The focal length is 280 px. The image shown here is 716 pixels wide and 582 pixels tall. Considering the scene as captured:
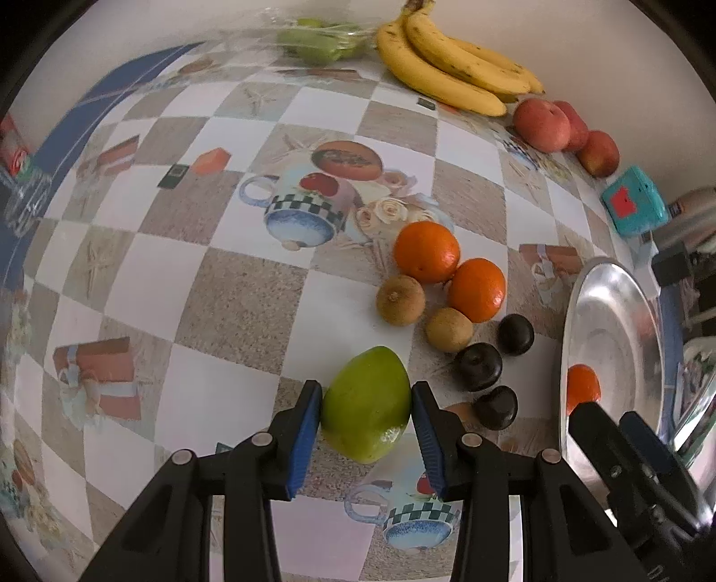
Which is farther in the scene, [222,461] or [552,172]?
[552,172]

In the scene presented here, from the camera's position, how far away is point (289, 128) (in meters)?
0.174

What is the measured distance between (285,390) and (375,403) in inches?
2.09

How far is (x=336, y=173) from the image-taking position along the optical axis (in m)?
0.171

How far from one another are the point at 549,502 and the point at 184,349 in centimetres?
17.0

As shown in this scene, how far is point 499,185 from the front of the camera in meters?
0.197

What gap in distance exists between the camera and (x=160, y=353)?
123 millimetres

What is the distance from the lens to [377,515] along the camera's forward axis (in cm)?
12.2

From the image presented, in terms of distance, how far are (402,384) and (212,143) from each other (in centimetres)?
21.7

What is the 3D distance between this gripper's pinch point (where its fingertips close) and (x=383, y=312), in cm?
3.8

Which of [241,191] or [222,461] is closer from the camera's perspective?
[222,461]

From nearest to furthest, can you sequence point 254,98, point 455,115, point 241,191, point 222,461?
point 222,461, point 241,191, point 254,98, point 455,115

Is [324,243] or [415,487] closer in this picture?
[415,487]

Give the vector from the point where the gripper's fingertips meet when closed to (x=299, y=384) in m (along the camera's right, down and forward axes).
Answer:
(-0.032, 0.001, 0.005)

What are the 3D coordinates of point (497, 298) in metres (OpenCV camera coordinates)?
(0.073, -0.009, 0.136)

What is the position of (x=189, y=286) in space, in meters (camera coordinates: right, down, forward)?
(-0.101, -0.017, 0.136)

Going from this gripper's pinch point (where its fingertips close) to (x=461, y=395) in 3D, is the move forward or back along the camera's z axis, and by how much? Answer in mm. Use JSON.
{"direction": "forward", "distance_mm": 19}

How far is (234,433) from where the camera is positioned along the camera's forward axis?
122 millimetres

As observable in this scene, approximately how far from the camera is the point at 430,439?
8.5cm

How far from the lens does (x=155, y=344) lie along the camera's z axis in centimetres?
12.4

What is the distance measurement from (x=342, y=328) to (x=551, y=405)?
0.525ft

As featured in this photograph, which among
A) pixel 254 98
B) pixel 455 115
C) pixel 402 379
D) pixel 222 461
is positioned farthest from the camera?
pixel 455 115

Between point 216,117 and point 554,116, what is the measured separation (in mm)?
345

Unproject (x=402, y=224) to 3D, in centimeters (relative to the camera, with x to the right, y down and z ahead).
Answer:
(2.6, -5.8, 16.9)

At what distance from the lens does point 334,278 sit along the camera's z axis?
0.502ft

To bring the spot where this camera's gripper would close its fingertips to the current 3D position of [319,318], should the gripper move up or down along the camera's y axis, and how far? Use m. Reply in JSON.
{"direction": "up", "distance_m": 0.033}

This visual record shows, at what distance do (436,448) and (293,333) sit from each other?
0.093 meters
